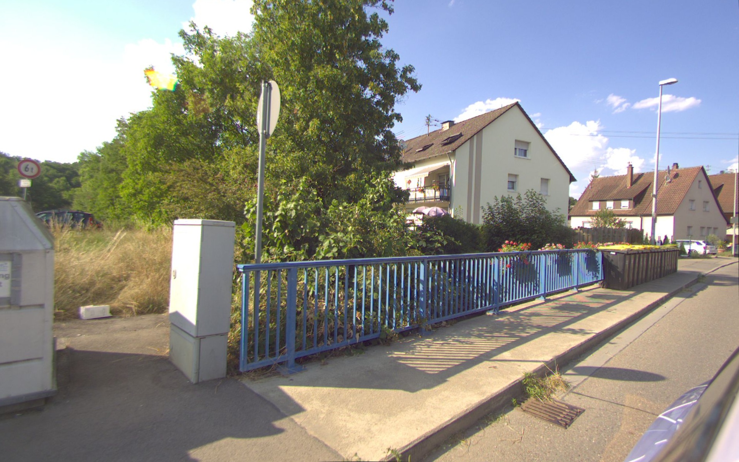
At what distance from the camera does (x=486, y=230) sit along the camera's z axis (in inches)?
800

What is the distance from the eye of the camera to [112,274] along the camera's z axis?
7130 millimetres

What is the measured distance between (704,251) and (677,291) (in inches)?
1153

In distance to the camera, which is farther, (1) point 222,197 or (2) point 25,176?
(2) point 25,176

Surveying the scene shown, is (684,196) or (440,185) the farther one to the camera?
(684,196)

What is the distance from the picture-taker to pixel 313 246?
5.61 m

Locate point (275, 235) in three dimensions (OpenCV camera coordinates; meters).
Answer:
(-1.32, 0.12, 5.66)

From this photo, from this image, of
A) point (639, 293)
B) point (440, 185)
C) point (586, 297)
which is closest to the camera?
point (586, 297)

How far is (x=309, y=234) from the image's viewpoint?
596 cm

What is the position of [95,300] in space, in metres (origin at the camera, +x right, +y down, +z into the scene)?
(-4.22, 1.11, 5.98)

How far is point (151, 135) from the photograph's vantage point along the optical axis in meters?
17.4

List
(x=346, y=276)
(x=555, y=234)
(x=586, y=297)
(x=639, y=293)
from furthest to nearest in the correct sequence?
1. (x=555, y=234)
2. (x=639, y=293)
3. (x=586, y=297)
4. (x=346, y=276)

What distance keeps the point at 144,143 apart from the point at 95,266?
12.4 meters

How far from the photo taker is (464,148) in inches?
1076

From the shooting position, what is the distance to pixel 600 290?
9.38 m

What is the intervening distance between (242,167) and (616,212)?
47234 mm

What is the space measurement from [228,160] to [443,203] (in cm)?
2008

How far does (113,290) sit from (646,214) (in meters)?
53.2

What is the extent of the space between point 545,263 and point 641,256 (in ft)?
16.9

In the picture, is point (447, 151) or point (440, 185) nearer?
point (447, 151)

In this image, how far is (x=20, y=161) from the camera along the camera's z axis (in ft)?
39.4

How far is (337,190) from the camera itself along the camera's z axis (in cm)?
1240

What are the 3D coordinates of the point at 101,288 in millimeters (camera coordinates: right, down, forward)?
(-4406, 997, 6393)
